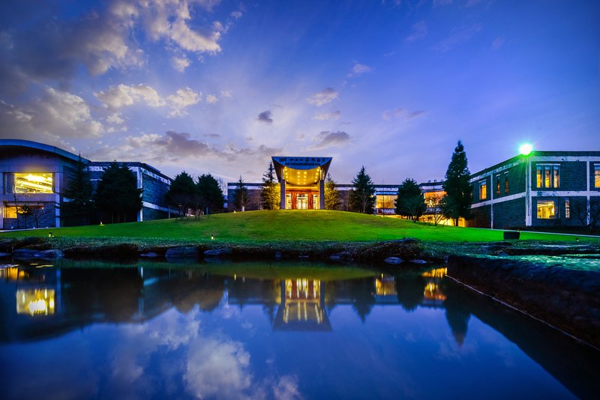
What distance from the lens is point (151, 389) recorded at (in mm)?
2088

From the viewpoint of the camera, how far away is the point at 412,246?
11195mm

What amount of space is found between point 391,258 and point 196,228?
1877 centimetres

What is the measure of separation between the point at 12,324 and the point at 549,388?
19.6ft

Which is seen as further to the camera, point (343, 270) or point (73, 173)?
point (73, 173)

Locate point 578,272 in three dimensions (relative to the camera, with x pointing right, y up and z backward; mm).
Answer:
(3129, -813, -2967)

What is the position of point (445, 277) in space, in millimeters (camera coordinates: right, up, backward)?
(3968, -2122, -7223)

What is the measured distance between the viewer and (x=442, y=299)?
194 inches

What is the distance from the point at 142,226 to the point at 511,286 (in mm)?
28108

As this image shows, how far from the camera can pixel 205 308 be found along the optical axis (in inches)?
170

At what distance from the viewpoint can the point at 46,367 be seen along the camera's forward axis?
7.88ft

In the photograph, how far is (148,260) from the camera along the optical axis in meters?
11.2

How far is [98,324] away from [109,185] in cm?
3677

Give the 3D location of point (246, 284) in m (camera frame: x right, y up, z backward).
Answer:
(-1.26, -1.98, -6.21)

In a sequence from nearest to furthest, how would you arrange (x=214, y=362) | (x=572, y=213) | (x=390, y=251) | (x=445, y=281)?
1. (x=214, y=362)
2. (x=445, y=281)
3. (x=390, y=251)
4. (x=572, y=213)

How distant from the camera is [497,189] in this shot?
121ft

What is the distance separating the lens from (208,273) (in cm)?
769

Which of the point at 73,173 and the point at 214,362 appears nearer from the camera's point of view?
the point at 214,362

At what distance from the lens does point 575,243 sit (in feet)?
39.4

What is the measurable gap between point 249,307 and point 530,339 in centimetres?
373

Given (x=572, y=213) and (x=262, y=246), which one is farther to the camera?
(x=572, y=213)

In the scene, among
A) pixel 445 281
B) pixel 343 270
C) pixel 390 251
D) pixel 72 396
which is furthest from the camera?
pixel 390 251

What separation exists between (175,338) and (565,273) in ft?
15.3
